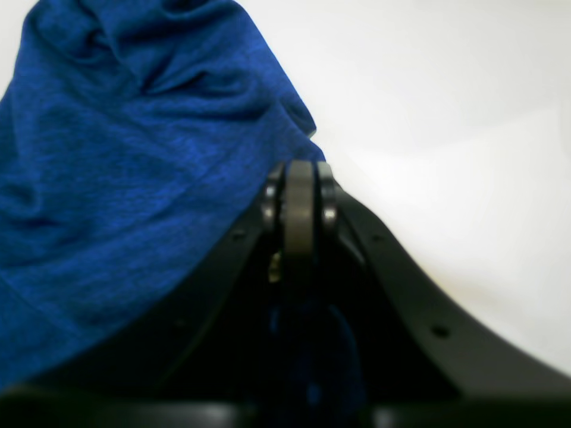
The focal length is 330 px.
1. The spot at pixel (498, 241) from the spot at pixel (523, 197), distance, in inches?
roughly 1.0 inches
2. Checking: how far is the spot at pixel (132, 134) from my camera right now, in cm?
It's about 14.6 centimetres away.
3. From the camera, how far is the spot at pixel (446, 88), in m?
Roughly 0.160 metres.
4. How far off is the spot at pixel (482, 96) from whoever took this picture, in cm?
Somewhere near 15.9 centimetres.
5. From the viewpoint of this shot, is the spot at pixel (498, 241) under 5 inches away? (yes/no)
no
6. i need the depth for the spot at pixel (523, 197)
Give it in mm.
I'd estimate 153 millimetres.
